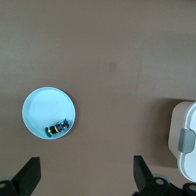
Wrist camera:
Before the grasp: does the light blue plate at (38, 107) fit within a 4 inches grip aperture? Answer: no
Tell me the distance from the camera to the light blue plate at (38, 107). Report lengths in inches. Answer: 22.2
